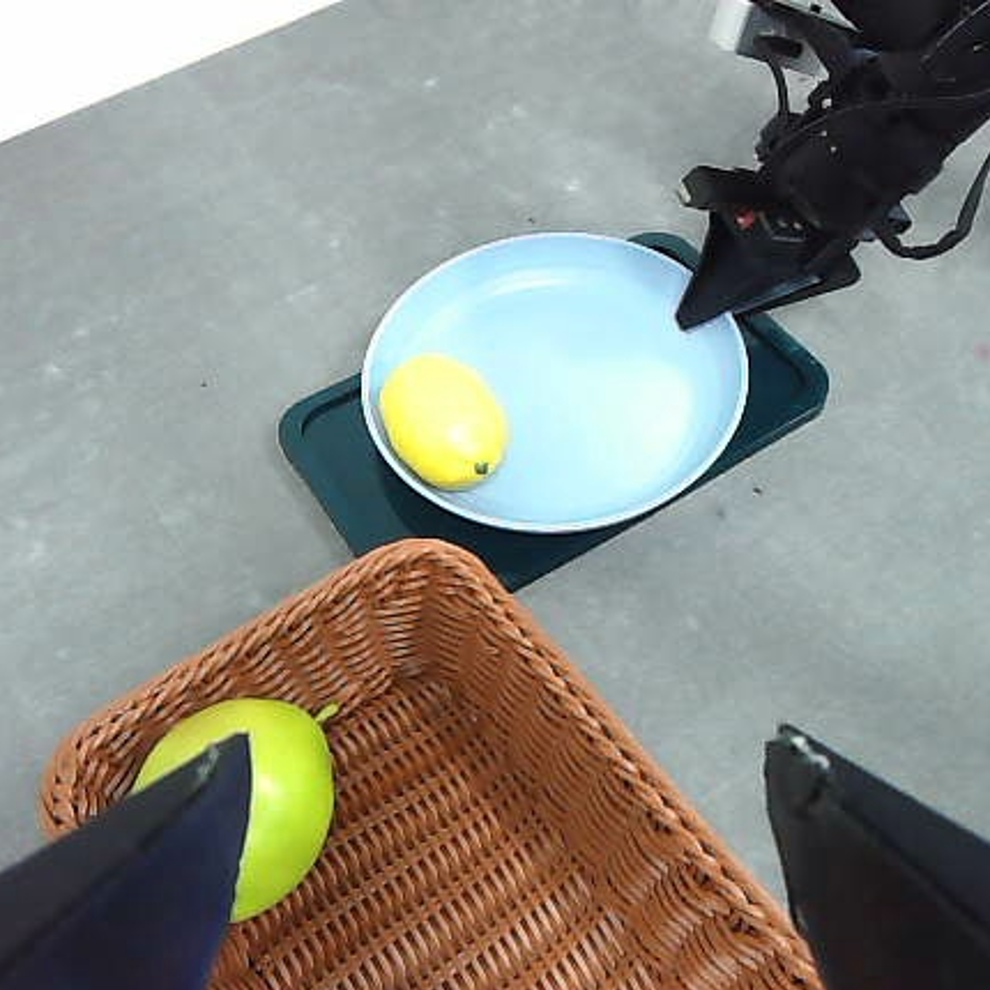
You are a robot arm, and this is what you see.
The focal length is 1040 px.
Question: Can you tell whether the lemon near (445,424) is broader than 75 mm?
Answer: No.

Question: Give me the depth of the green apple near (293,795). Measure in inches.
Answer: 15.3 in.

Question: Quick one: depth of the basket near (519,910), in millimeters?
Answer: 115 mm.

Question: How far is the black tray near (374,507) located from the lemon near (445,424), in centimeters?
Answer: 6.7 cm.

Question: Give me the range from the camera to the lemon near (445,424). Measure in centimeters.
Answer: 50.7 cm.

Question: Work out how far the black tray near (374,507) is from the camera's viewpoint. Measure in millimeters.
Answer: 545 mm.

